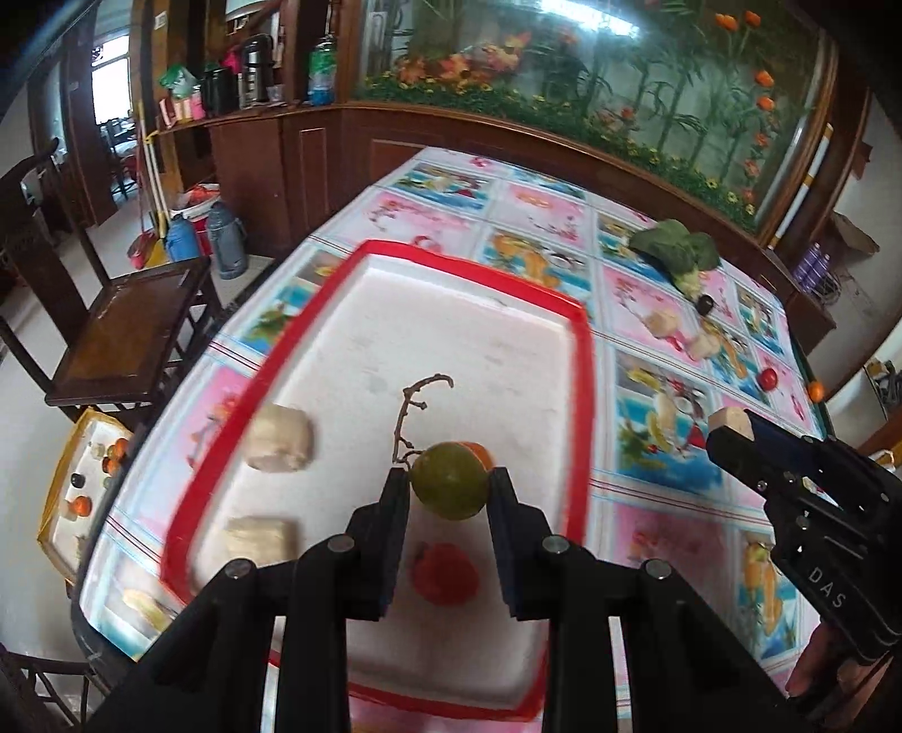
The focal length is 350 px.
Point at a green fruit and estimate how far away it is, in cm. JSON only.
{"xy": [449, 479], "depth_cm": 10.6}
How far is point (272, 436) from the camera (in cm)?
16.2
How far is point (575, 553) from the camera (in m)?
0.072
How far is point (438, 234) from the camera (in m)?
0.349
